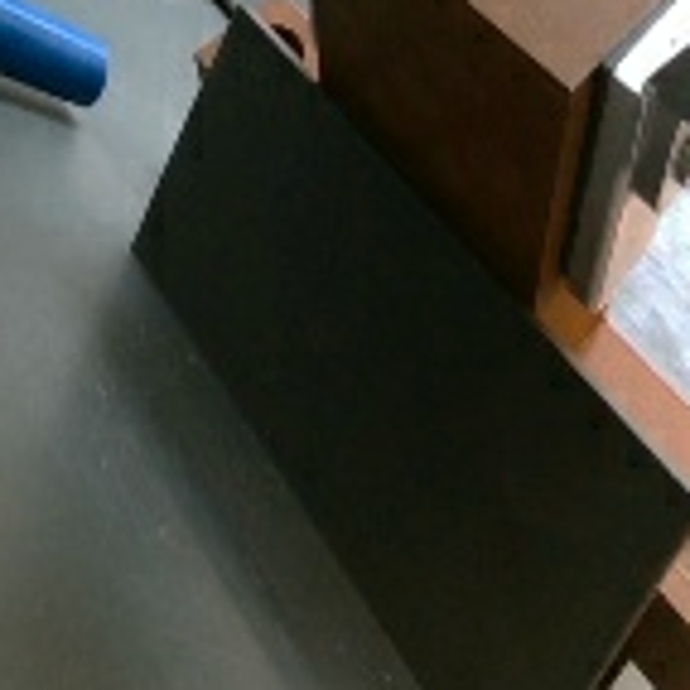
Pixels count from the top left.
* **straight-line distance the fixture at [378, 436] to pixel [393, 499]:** 1 cm
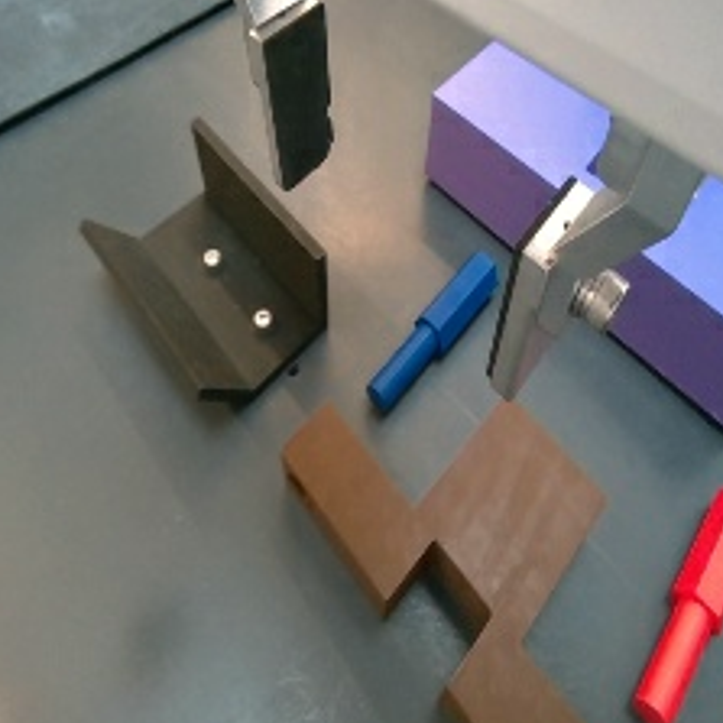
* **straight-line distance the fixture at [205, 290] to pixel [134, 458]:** 9 cm
